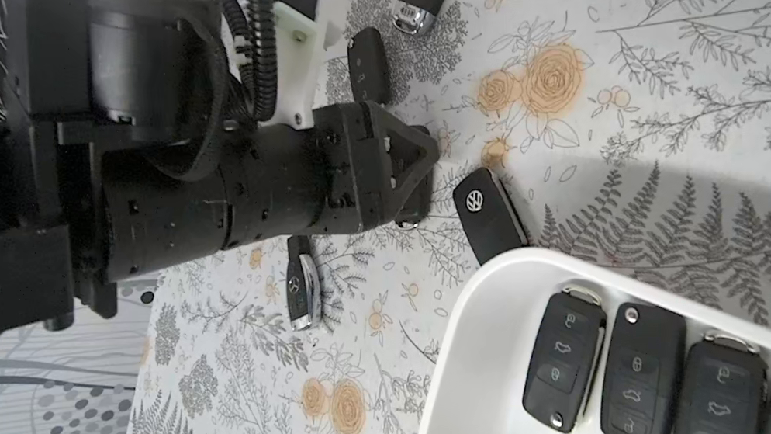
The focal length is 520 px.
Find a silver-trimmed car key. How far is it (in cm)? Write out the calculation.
Position in the image: (568, 338)
Endpoints: (533, 350), (594, 367)
Span in pixels = sqrt((594 - 533)^2 + (367 - 350)^2) = 63 px
Physical span: about 3.2 cm
Depth = focal length * physical span / span in pixels = 520 * 3.2 / 63 = 26.4 cm
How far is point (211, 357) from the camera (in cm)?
51.8
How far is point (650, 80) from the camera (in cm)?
28.5
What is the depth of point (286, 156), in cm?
27.1
